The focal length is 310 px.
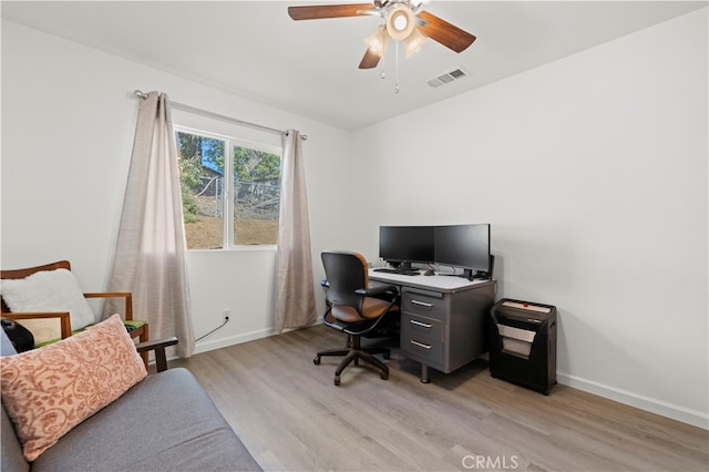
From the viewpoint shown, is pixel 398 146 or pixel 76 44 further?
pixel 398 146

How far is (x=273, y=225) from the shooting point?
3473mm

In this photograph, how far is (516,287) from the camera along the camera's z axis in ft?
8.57

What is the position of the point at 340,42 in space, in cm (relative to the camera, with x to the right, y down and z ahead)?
(-10, -137, 219)

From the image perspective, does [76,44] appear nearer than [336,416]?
No

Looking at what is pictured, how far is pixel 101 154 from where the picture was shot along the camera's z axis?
2.38 meters

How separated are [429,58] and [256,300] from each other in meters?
2.75

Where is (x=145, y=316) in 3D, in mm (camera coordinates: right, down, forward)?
(-1660, 639, 2467)

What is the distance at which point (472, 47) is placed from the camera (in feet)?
7.34

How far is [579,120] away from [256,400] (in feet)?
9.97

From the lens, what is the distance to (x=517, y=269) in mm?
2602

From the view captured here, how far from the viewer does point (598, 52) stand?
220 cm

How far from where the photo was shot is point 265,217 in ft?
11.3

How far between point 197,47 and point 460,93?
89.7 inches

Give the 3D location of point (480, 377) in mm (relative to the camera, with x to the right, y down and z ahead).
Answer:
(991, 1113, 2445)

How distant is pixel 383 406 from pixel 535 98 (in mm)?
2608

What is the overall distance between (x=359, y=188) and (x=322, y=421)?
2798 mm

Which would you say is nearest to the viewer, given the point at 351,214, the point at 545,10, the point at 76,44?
the point at 545,10

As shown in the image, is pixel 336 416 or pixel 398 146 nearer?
pixel 336 416

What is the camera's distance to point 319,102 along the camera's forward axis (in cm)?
323

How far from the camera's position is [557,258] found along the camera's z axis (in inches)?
93.6

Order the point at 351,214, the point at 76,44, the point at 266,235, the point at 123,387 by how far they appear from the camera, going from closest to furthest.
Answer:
1. the point at 123,387
2. the point at 76,44
3. the point at 266,235
4. the point at 351,214

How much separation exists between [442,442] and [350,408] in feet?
1.96
